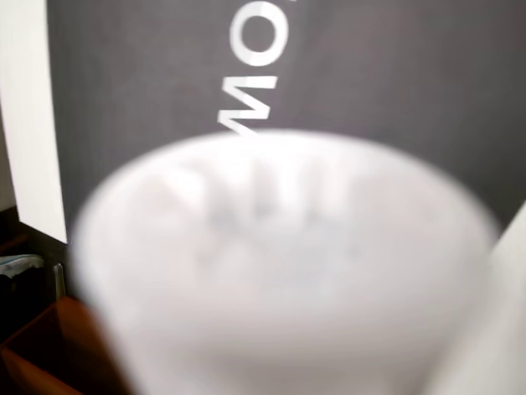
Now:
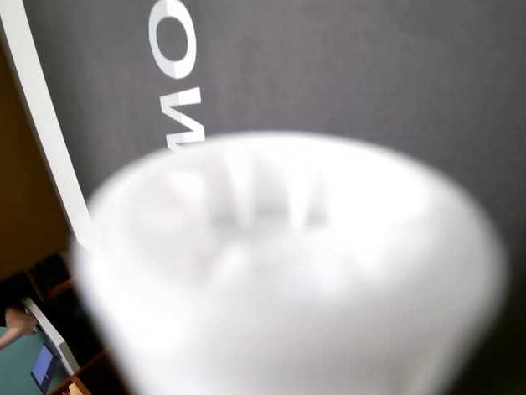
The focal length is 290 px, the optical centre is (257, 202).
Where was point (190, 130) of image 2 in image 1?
[253, 110]
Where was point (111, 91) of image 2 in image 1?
[159, 63]
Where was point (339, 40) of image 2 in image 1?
[406, 66]
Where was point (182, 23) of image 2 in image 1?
[274, 23]
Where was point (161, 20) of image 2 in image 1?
[250, 17]
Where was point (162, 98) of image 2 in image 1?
[228, 79]
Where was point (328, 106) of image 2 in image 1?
[389, 106]
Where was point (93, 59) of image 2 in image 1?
[142, 28]
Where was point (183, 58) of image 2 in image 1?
[265, 50]
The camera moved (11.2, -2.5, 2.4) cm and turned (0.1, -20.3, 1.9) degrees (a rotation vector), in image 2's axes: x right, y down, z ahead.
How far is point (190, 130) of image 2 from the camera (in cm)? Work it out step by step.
Same point in image 1: (253, 110)
Lens distortion: small
Without the rotation = (253, 110) rotated by (-0.1, 20.3, -1.9) degrees = (356, 104)
Shift in x = 356 − 190 = 166 px
Pixels from centre = 356 − 257 = 99 px
Depth = (focal length × move right − pixels from centre × move ahead) / shift = (290 × 11.2 − 99 × 2.4) / 166 = (3248 − 237.6) / 166 = 3010.4 / 166 = 18.1 cm
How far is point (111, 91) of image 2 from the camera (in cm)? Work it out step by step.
Same point in image 1: (159, 63)
Lens distortion: small
Without the rotation = (159, 63) rotated by (-0.1, 20.3, -1.9) degrees = (261, 73)
Shift in x = 261 − 111 = 150 px
Pixels from centre = 261 − 257 = 4 px
Depth = (focal length × move right − pixels from centre × move ahead) / shift = (290 × 11.2 − 4 × 2.4) / 150 = (3248 − 9.6) / 150 = 3238.4 / 150 = 21.6 cm
